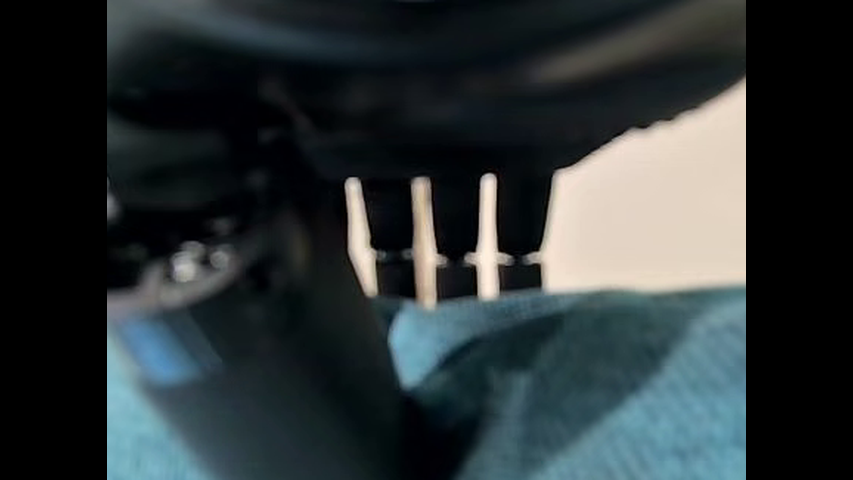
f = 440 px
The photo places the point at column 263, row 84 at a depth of 5.2 cm.
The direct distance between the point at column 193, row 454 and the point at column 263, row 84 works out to 6.0 cm.
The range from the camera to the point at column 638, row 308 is 8.8 cm.
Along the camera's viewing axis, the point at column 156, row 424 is 12.6 cm out.
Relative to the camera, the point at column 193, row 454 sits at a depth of 7.3 cm.
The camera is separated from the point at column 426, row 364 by 10.7 cm.
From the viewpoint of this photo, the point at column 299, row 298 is 6.3 cm away.
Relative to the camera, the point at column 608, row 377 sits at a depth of 8.4 cm.
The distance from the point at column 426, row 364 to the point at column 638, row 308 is 5.0 cm.
